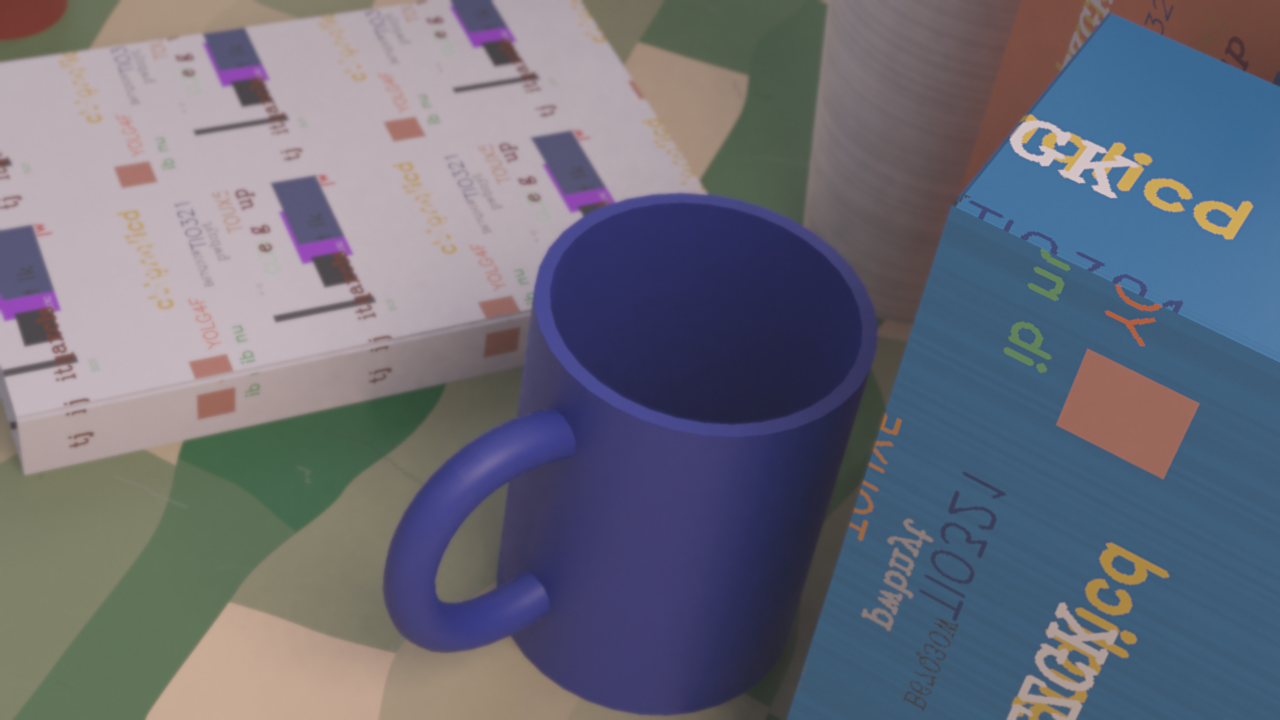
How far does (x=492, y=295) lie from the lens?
0.476m

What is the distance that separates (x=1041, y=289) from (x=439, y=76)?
27.6 cm

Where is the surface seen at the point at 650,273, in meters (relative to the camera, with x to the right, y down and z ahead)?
(0.002, -0.018, 0.415)

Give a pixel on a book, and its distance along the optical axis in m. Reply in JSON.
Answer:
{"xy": [296, 213], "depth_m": 0.487}

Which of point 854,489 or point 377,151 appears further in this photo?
point 377,151

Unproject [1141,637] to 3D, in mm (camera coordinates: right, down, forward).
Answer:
(78, 43, 316)

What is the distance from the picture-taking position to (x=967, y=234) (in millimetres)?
288

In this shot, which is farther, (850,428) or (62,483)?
(62,483)

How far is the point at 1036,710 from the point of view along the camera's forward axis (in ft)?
1.110

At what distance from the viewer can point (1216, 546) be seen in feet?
0.974

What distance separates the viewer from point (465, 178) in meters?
0.504

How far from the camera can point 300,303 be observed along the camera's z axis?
1.529 feet

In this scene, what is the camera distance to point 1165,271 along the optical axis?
0.922ft

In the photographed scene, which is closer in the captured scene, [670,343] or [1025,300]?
[1025,300]

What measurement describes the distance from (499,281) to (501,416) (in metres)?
0.032

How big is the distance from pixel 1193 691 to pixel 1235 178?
8.1 cm

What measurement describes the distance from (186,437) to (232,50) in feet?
0.400

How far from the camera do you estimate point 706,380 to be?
1.436 feet
